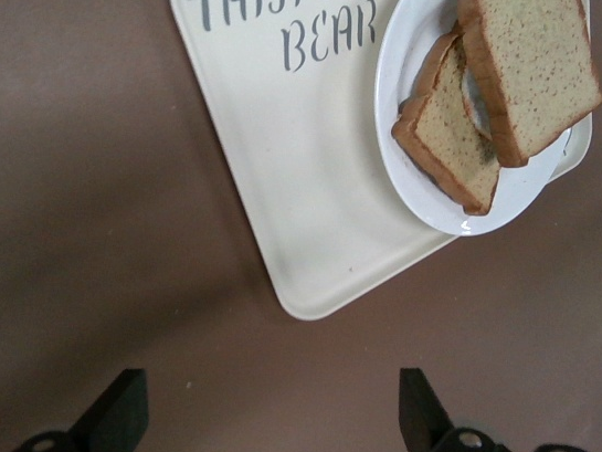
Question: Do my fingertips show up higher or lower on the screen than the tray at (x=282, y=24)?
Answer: The fingertips are lower in the shot.

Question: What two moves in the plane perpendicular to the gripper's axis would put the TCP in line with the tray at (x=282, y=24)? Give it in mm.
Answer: You'd move 3 millimeters left and 175 millimeters up.

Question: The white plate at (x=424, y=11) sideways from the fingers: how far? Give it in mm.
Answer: Just about 98 millimeters right.

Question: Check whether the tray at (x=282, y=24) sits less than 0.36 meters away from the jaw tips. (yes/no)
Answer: yes

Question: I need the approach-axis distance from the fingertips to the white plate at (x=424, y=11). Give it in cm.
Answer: 15.9 centimeters ahead.

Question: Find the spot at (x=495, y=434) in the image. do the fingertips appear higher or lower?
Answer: The fingertips are higher in the image.

